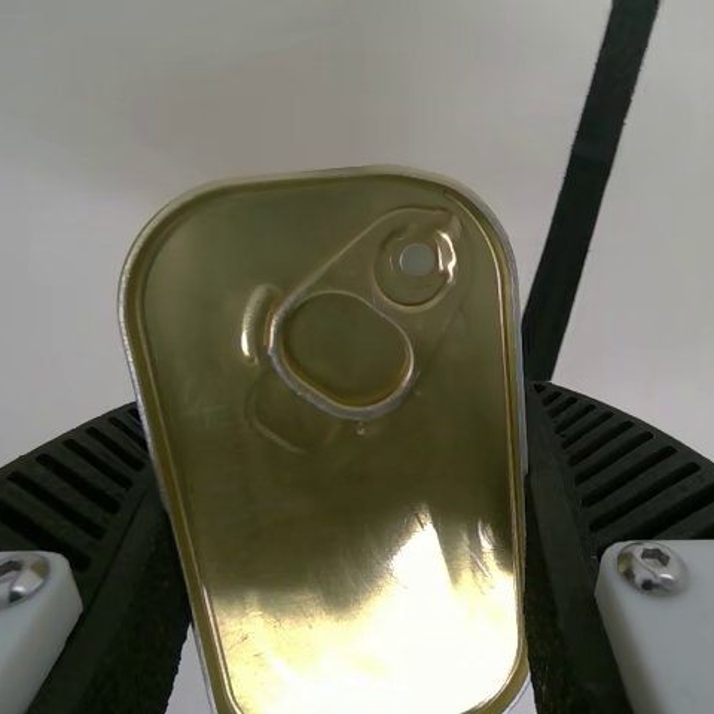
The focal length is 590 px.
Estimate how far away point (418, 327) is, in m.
0.086
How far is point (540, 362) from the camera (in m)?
0.240
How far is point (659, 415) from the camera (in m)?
0.253
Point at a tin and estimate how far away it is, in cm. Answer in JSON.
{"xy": [366, 571], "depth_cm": 9.0}
